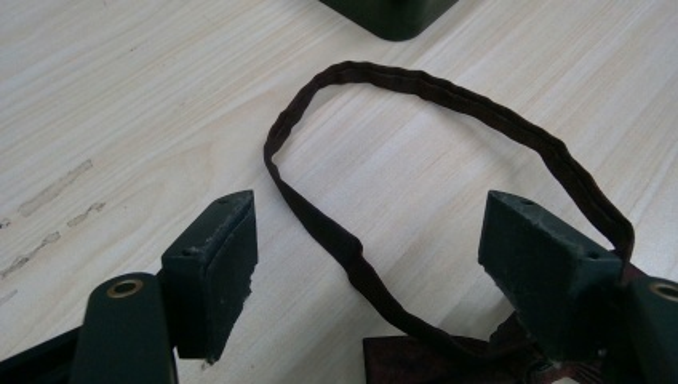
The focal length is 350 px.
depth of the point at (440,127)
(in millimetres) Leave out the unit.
178

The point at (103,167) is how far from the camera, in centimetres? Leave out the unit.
17.5

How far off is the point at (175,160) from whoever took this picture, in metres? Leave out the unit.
0.175

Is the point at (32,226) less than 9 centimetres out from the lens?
no

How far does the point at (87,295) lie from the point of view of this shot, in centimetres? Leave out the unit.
14.8

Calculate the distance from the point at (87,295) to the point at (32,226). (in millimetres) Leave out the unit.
48

